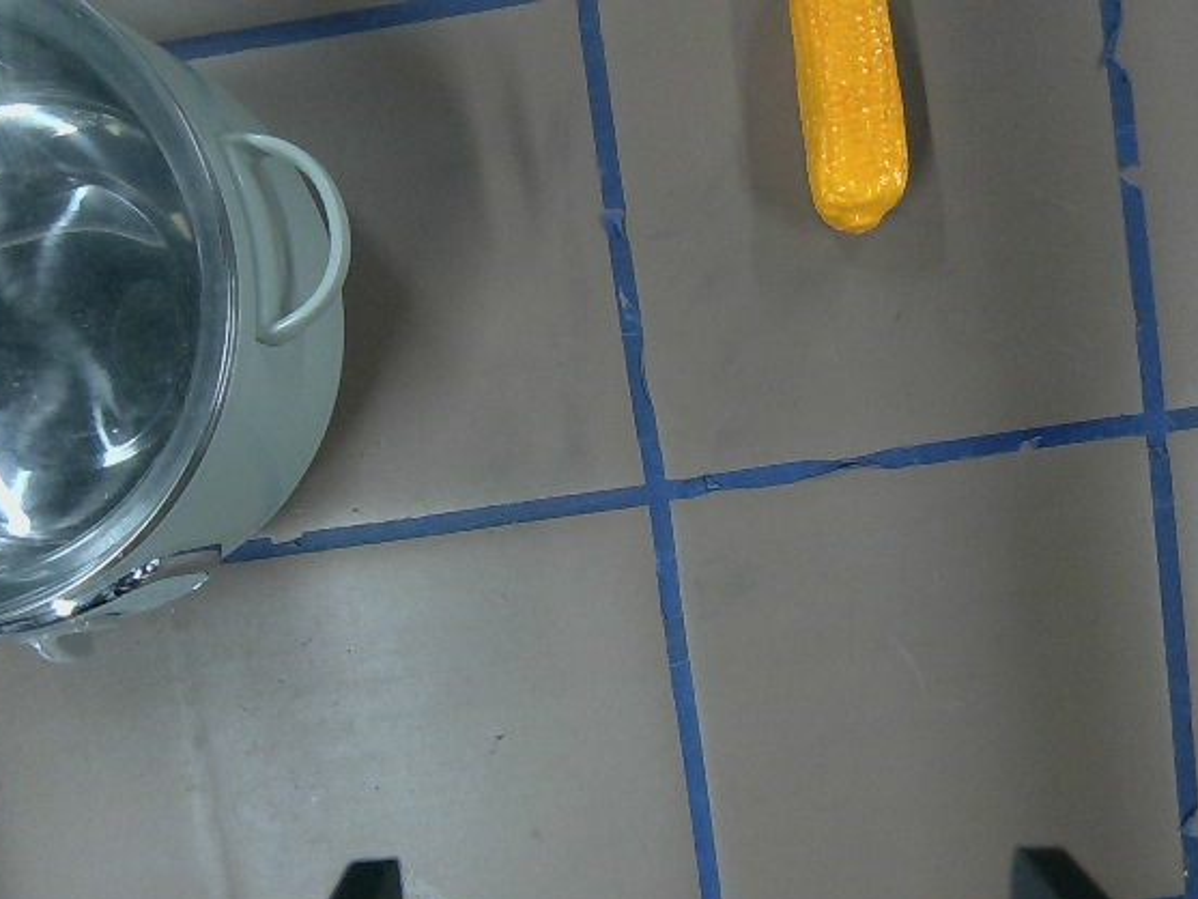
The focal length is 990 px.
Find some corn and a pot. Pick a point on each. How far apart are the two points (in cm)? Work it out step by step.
Corn: pixel (848, 108), depth ≈ 42.2 cm
Pot: pixel (84, 323), depth ≈ 38.8 cm
Offset across the image ≈ 32.1 cm
Depth offset = 42.2 - 38.8 = 3.4 cm
Straight-line distance = √(offset across the image² + depth offset²) = √(32.1² + 3.4²) = 32.3 cm
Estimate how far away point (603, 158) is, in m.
0.462
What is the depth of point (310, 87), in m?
0.463
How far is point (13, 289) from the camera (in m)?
0.381
